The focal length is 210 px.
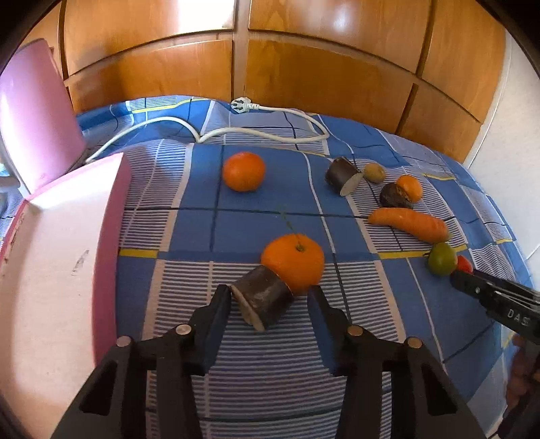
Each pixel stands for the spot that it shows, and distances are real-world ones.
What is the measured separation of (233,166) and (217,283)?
9.8cm

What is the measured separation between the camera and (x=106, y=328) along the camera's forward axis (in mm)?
81

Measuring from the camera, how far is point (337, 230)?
17.3cm

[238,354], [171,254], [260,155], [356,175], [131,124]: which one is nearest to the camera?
[238,354]

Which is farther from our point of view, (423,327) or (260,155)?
(260,155)

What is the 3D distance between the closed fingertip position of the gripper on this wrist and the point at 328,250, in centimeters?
6.0

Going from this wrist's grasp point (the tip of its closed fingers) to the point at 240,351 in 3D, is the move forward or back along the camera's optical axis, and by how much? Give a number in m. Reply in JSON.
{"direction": "back", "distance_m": 0.027}

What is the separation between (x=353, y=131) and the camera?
31.1 centimetres

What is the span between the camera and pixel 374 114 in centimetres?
35.6

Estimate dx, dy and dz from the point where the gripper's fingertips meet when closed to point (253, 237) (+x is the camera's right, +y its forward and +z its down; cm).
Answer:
(-1.1, 2.6, -3.3)

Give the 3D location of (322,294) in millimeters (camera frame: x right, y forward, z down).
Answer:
(28, 102, 31)

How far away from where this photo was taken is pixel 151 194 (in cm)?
17.2

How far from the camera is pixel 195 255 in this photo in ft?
0.459

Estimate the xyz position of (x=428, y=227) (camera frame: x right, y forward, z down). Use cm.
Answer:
(16.0, 16.2, -0.7)

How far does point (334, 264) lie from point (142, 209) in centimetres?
16.8

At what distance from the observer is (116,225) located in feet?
0.433

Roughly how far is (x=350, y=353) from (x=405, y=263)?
13.3 cm

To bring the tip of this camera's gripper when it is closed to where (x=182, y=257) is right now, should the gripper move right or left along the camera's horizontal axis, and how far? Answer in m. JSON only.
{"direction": "left", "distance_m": 0.061}

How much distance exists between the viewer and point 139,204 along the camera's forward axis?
16.3 cm

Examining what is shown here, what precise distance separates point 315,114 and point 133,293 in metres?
0.391

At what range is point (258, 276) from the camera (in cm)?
10.8

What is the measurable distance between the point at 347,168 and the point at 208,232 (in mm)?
143

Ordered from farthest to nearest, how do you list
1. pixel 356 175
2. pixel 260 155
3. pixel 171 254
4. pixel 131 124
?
pixel 131 124, pixel 260 155, pixel 356 175, pixel 171 254

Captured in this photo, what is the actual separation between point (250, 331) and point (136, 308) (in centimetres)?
7.5

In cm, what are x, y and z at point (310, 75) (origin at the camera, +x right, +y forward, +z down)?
(7.8, 29.3, -29.3)

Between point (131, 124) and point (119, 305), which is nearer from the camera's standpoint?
point (119, 305)

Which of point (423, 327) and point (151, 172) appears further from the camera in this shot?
point (151, 172)
